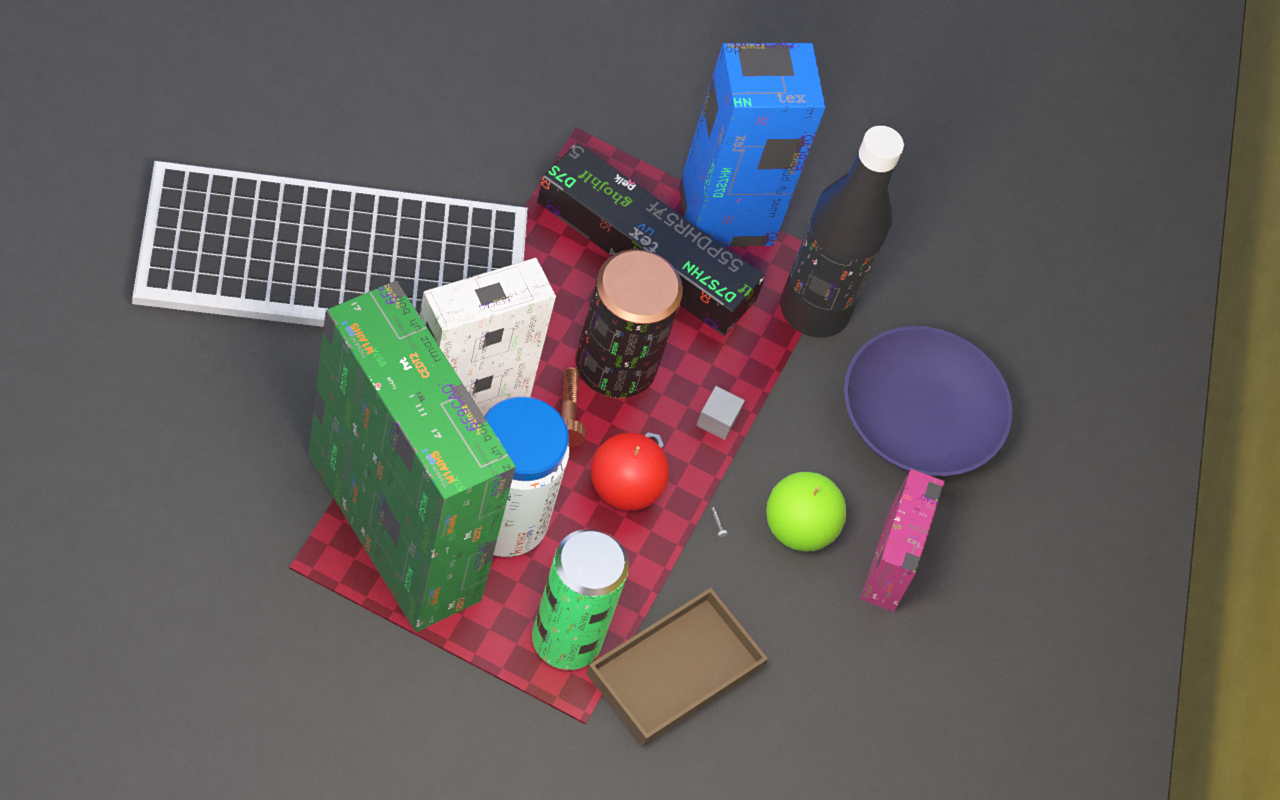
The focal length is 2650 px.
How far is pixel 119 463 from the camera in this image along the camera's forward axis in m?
2.001

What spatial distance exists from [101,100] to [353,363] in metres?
0.459

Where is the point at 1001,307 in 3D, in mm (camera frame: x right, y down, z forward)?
(301, -77, 2207)

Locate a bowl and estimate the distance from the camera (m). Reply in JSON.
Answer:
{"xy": [927, 401], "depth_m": 2.143}

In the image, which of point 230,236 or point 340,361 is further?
point 230,236

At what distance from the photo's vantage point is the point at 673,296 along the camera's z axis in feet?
6.588

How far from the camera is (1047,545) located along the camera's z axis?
6.884 feet

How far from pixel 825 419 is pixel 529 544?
0.279 m

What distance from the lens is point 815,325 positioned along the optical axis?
214.3cm

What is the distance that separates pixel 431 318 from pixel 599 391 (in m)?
0.213

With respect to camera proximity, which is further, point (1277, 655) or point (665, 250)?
point (665, 250)

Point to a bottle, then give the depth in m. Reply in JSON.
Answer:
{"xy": [843, 240], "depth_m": 2.040}

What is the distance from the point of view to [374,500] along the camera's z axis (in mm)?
1925

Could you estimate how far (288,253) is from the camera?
2096 millimetres

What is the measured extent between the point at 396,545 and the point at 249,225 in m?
0.331

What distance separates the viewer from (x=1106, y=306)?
222.5 centimetres

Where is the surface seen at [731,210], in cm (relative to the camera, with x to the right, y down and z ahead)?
(7.4, -15.3, 214.1)

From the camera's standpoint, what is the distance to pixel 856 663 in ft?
6.622

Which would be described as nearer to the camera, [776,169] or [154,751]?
[154,751]
